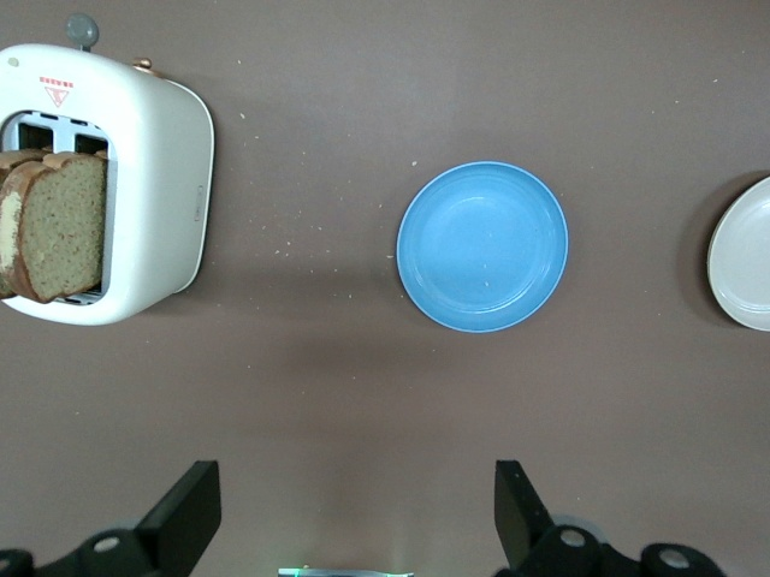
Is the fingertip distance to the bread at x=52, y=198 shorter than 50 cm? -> yes
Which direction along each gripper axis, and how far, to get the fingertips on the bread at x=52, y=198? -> left: 22.8 cm / up: 11.5 cm / forward: 17.3 cm
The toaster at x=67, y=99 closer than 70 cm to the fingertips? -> yes
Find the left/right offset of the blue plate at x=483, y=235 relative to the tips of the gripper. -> right: 12.0 cm
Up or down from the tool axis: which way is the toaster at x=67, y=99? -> up
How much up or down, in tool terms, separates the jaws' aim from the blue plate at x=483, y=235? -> up: 9.7 cm
